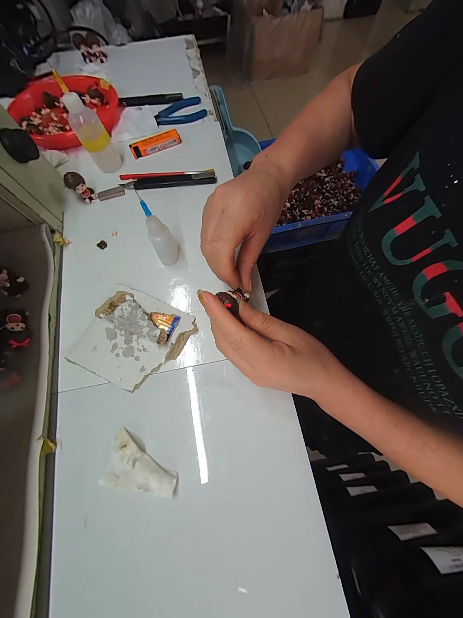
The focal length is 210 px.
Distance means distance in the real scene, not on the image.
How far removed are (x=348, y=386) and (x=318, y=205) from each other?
70.1 cm

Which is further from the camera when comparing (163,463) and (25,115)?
(25,115)

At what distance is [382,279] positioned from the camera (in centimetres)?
20.1

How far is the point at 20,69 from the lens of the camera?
1.243ft

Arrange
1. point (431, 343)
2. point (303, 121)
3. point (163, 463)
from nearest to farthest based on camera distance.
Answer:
1. point (431, 343)
2. point (163, 463)
3. point (303, 121)

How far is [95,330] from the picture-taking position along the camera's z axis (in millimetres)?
255

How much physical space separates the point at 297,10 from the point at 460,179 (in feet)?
6.520

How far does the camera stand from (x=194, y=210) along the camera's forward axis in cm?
31.1

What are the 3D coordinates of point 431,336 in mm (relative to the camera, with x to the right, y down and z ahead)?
(159, 22, 170)

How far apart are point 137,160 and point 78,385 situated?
340 millimetres

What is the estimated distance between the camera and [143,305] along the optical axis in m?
0.261

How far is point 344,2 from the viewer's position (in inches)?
62.76

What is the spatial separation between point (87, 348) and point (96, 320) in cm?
3.5

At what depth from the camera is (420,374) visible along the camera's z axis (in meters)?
0.174

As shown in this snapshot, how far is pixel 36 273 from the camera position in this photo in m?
0.265

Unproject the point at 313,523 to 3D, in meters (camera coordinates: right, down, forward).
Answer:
(0.174, 0.458, 0.457)

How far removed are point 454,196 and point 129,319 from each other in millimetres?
307

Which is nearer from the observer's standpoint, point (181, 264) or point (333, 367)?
point (333, 367)

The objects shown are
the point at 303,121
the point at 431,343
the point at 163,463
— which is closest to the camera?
the point at 431,343

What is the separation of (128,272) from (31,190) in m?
0.145

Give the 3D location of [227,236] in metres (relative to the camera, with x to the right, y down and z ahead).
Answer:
(-0.003, -0.056, 0.165)

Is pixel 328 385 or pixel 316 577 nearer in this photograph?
pixel 328 385

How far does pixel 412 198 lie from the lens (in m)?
0.170
